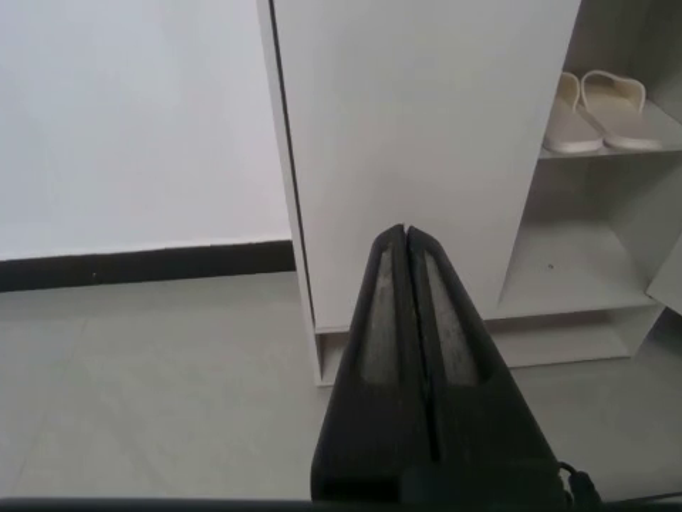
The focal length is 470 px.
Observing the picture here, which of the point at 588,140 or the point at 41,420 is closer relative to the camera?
the point at 588,140

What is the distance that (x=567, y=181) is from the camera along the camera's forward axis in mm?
716

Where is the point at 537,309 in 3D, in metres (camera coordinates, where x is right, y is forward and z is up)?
(0.252, 0.574, -0.068)

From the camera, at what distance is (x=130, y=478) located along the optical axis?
576mm

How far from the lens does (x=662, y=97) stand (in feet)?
1.75

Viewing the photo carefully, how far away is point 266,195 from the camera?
722 millimetres

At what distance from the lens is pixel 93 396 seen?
0.66 meters

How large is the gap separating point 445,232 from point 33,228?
63.6 centimetres

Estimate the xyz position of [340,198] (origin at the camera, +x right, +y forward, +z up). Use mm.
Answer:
(0, 433, 54)

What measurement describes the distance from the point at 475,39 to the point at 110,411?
63.8cm

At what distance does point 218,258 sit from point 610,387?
640 millimetres

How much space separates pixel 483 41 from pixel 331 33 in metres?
0.12

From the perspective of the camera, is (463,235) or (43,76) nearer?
(463,235)

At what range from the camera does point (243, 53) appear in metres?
0.59

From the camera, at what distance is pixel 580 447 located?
1.902 feet

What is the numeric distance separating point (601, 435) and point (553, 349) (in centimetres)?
13.5

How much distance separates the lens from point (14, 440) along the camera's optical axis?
62.1 centimetres

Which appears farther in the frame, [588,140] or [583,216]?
[583,216]

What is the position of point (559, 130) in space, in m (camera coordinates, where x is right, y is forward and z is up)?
(0.244, 0.501, 0.141)

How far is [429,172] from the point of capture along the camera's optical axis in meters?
0.42

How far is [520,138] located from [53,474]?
2.196 feet
